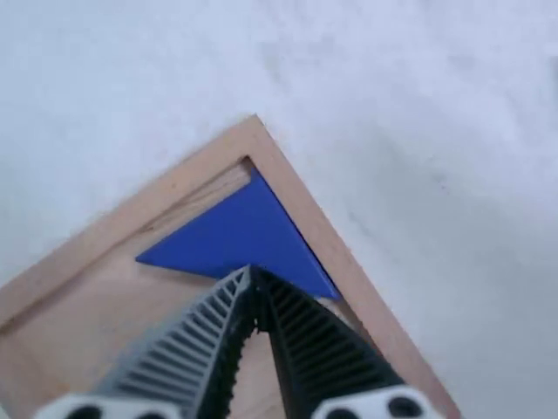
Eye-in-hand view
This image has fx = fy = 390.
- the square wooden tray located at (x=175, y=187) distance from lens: 12.3cm
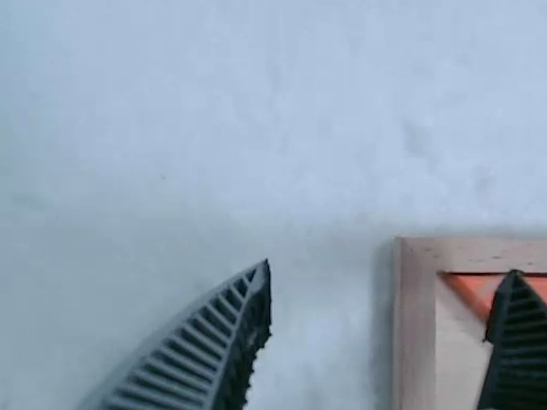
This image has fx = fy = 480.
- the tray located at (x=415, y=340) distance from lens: 13.9cm
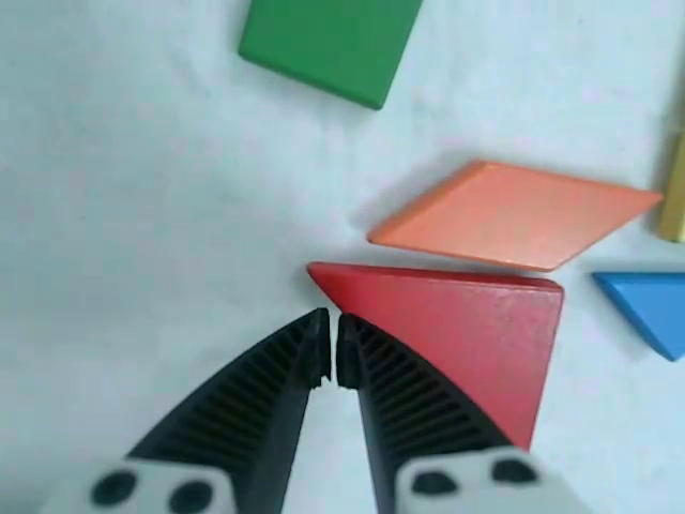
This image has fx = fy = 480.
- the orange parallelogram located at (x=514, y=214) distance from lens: 13.0cm
